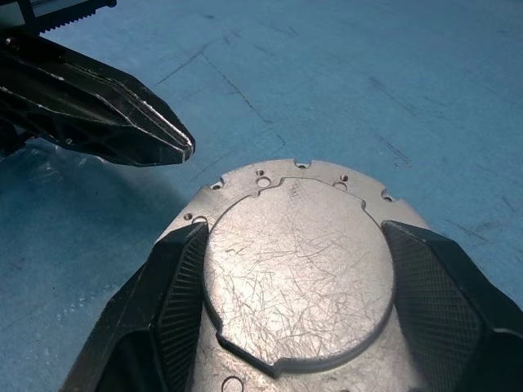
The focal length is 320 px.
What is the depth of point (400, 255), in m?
0.091
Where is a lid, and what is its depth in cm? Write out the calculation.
Location: (297, 273)
Edges: (207, 296), (387, 247)
Apparent span = sqrt((387 - 207)**2 + (296 - 247)**2) = 187 px
True span ~ 5.4 cm
Distance from the camera = focal length * true span / apparent span = 320 * 5.4 / 187 = 9.2 cm
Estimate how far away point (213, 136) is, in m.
0.182
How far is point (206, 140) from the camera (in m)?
0.180
